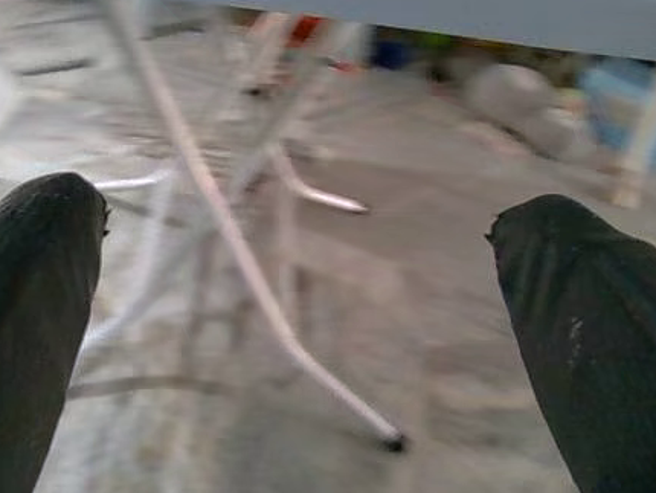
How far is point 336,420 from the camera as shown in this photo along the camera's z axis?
97.7cm

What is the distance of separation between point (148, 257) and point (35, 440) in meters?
0.936

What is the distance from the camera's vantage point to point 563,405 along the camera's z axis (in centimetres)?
8.5

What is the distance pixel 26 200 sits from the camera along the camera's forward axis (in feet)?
0.267

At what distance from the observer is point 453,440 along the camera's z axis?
98.9cm

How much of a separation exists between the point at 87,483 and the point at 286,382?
32.5cm

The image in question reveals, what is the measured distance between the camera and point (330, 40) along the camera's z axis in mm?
681

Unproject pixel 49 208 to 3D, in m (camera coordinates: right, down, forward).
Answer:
(-0.037, -0.005, 0.080)

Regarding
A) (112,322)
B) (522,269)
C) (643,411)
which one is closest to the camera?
(643,411)

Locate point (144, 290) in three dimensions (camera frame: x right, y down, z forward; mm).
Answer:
(-257, 62, 867)

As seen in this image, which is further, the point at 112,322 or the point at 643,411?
the point at 112,322

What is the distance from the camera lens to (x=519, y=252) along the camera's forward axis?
0.317 ft

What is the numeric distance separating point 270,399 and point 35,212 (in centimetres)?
93.9

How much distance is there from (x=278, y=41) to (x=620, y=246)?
36.13 inches

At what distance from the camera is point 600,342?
0.250ft

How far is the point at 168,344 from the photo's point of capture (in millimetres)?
1029

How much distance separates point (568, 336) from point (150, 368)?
0.975 m

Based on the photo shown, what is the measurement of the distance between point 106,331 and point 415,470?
0.490 meters

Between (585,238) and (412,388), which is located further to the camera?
(412,388)

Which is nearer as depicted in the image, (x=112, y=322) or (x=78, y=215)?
(x=78, y=215)

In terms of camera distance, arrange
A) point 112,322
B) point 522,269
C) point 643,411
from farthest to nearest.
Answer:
point 112,322
point 522,269
point 643,411

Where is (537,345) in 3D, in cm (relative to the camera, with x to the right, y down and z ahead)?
(2.9, 1.4, 9.2)

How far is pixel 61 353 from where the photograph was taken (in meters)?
0.082
